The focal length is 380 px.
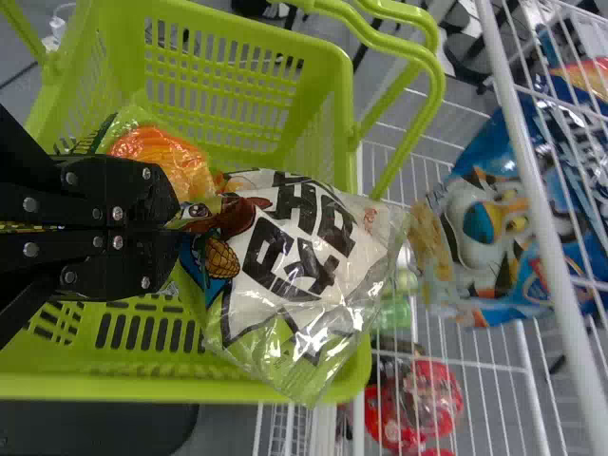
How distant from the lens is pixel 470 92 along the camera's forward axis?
2.034 metres

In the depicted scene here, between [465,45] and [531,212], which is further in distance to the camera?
[465,45]

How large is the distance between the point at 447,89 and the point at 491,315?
1.827 meters

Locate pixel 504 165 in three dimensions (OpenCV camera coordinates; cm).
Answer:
(23.0, -7.0, 43.5)

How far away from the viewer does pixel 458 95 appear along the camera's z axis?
6.540 ft

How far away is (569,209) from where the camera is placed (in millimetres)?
370

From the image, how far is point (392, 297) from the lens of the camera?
2.448 feet

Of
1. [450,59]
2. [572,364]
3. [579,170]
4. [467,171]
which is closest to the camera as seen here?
[572,364]

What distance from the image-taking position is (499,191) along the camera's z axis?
1.422 ft

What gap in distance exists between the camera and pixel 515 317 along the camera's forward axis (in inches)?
16.98

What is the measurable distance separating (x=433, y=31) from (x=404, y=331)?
24.00 inches

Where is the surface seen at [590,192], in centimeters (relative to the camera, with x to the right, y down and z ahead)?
(27.5, -3.3, 36.2)

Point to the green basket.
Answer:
[190, 388]

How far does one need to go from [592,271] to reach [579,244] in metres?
0.027

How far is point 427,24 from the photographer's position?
0.244 meters

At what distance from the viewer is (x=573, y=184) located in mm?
374

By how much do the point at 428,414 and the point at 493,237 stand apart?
0.840ft

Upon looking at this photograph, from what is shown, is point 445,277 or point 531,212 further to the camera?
point 445,277
